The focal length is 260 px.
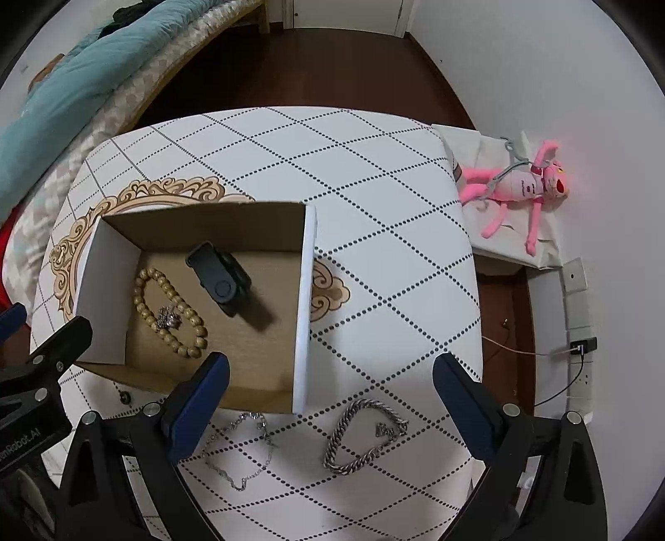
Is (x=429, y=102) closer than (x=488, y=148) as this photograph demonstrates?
No

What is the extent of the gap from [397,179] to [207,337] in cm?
23.5

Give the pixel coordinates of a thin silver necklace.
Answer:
(241, 453)

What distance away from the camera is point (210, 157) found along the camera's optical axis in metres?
0.241

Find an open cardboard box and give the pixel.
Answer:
(305, 299)

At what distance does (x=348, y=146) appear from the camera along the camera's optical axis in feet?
0.833

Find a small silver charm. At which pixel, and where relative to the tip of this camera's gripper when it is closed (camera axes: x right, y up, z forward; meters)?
[168, 318], offset (-0.137, 0.007, 0.053)

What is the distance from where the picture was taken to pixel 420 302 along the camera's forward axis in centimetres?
20.9

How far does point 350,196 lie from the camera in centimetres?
23.5

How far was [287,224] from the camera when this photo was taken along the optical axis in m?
0.169

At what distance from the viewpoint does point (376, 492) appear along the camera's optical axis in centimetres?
16.1

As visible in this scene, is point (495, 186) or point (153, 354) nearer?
point (153, 354)

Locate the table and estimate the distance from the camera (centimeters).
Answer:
(374, 208), 23.2 centimeters

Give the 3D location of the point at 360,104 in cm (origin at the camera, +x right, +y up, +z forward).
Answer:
(12.9, 77.3, 91.1)

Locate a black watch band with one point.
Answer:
[220,279]

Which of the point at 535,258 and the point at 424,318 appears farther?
the point at 535,258

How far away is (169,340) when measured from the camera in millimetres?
178

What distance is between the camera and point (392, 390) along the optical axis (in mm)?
188

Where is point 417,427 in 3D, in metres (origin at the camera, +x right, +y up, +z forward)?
(0.072, -0.119, 0.179)

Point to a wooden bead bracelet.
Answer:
[143, 306]

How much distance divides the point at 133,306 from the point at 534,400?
36.21 inches

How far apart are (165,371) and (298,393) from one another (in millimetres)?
140

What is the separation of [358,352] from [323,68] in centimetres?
142.3
